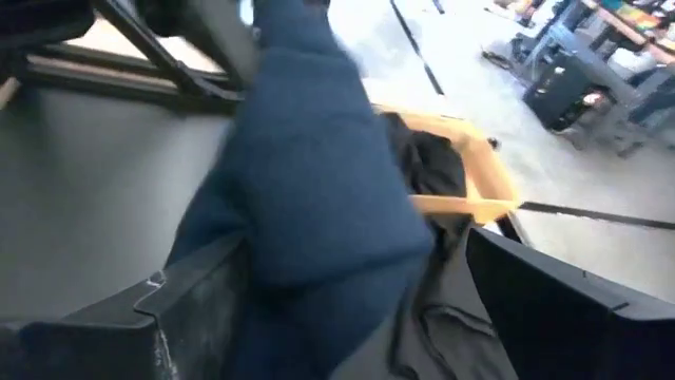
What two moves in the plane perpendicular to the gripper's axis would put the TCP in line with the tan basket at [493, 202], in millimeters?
216 mm to the right; 139 mm down

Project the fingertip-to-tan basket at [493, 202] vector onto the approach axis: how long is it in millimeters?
361 mm

